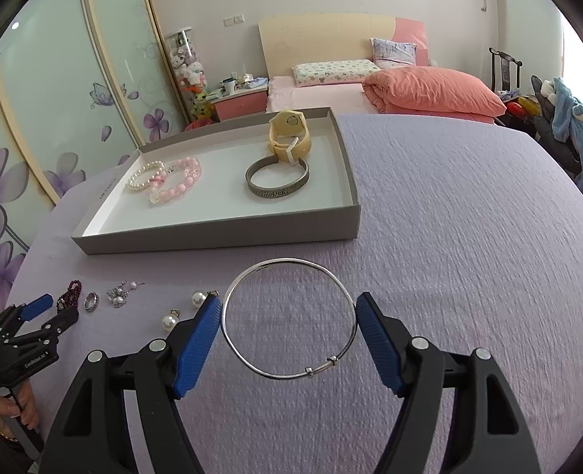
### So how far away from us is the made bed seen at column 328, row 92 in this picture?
about 126.9 centimetres

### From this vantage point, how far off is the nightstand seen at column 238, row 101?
about 161.2 centimetres

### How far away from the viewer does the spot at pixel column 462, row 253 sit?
about 15.2 centimetres

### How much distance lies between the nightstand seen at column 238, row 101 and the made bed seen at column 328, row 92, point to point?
about 75.5 centimetres

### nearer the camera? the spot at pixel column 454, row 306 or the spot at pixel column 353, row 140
the spot at pixel column 454, row 306

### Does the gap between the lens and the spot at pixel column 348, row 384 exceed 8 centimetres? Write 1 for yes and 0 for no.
1

